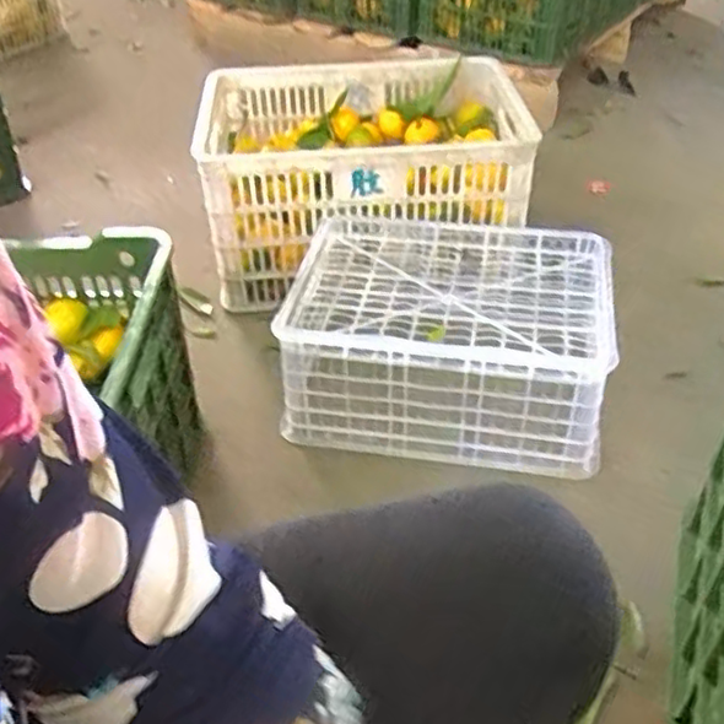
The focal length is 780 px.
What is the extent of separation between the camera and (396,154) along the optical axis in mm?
1115

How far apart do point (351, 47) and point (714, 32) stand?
111.8cm

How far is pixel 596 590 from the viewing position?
1.183ft

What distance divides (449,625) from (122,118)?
222.3 centimetres

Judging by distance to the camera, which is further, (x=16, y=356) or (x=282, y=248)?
(x=282, y=248)

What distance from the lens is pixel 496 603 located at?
1.216ft

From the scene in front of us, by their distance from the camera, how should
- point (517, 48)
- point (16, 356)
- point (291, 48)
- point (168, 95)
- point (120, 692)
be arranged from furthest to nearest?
point (168, 95) > point (291, 48) > point (517, 48) > point (120, 692) > point (16, 356)

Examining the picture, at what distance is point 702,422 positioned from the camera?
105.2 centimetres

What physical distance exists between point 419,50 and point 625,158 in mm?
530

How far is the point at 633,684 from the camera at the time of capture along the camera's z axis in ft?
2.533

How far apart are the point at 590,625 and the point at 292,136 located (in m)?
1.179

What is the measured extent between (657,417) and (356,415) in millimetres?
440

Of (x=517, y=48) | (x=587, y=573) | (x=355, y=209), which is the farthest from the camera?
(x=517, y=48)

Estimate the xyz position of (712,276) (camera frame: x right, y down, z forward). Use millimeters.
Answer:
(613, -149, 1358)

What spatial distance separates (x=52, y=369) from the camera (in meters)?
0.252

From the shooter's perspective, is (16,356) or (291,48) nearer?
(16,356)

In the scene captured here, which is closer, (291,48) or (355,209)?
(355,209)

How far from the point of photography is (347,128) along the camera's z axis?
4.382ft

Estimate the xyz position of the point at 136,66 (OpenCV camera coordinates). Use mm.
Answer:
(-652, -855, 2249)

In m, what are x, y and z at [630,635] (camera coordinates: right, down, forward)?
(0.285, 0.291, 0.826)

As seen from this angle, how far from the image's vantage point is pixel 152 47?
7.305ft

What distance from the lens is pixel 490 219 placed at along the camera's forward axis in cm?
118.6

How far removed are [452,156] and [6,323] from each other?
94.3 centimetres
